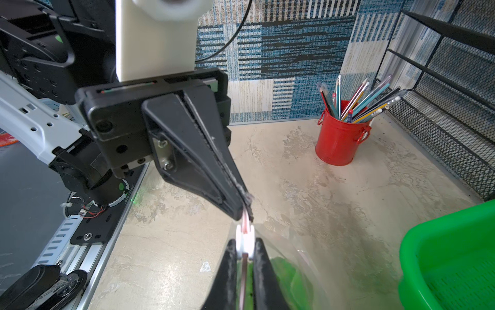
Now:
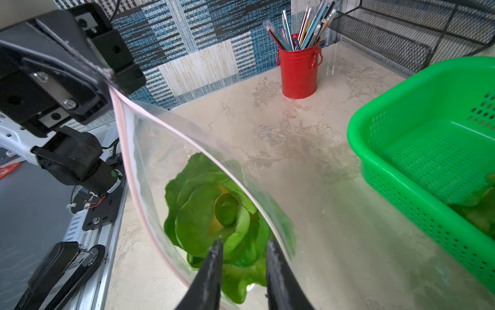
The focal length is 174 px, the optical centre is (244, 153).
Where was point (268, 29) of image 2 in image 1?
[321, 90]
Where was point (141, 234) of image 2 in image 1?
[130, 274]
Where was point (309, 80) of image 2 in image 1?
[349, 151]
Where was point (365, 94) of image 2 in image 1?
[406, 185]
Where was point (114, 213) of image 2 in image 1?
[108, 233]
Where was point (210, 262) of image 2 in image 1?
on the gripper
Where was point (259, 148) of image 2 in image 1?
[281, 210]
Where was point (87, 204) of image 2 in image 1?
[83, 211]
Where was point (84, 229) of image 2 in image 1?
[72, 242]
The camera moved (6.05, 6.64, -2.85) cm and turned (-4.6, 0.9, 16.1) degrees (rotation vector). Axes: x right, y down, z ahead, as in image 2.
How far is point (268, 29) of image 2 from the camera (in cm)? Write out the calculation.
In image 1: (321, 90)
Lens distortion: small, but non-square pixels can throw off triangulation
Depth by eye: about 38.7 cm
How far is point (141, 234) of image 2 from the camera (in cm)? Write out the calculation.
In image 1: (130, 274)
Lens distortion: small, but non-square pixels can throw off triangulation
Depth by eye: about 33.6 cm
